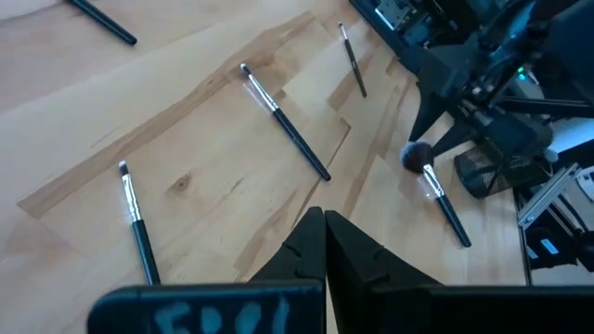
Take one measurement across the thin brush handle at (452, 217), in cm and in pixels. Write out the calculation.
Actual span ≈ 7.3 cm
Edges: (441, 196), (468, 247)
Span in the image = sqrt((468 - 441)^2 + (247 - 196)^2) = 58 px
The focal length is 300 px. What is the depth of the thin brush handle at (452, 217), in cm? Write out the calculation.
Depth = focal length * actual span / span in the image = 300 * 7.3 / 58 = 37.8 cm
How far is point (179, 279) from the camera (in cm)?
17.6
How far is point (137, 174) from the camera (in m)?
0.188
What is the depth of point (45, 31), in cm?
19.3
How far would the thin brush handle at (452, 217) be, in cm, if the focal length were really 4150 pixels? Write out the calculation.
Depth = focal length * actual span / span in the image = 4150 * 7.3 / 58 = 522.3 cm
